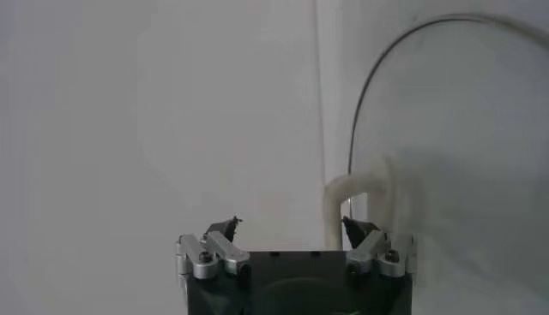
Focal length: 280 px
Prompt: Distance from camera: which is greater, the surface at (503, 28) or the surface at (103, 47)?
Response: The surface at (103, 47), it's more distant.

Prompt: For the surface at (497, 277) and the surface at (14, 44), whose distance to the camera is larger?
Response: I'd go with the surface at (14, 44).

Prompt: At what distance from the camera does the surface at (236, 70) appear?
Response: 442 millimeters from the camera.

Prompt: depth from camera for the surface at (62, 50)
Response: I'd say 405 millimeters.

